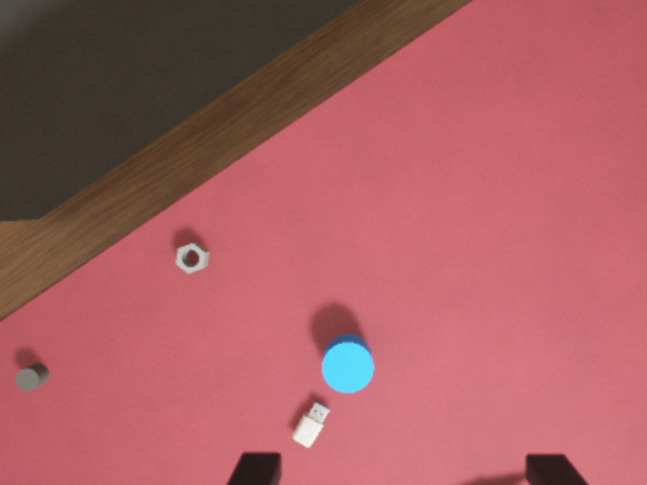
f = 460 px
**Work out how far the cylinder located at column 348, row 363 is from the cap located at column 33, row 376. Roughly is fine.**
Around 23 centimetres.

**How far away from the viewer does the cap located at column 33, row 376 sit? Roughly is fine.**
Depth: 35 centimetres.

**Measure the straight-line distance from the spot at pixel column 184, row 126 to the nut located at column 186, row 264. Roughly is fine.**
Somewhere around 98 centimetres.

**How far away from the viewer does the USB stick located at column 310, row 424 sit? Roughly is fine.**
Around 35 centimetres.

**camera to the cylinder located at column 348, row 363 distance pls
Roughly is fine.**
I'd estimate 33 centimetres.

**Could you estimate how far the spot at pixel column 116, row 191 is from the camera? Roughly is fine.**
126 centimetres from the camera.

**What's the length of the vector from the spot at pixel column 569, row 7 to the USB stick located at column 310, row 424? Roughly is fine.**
I'd say 36 centimetres.

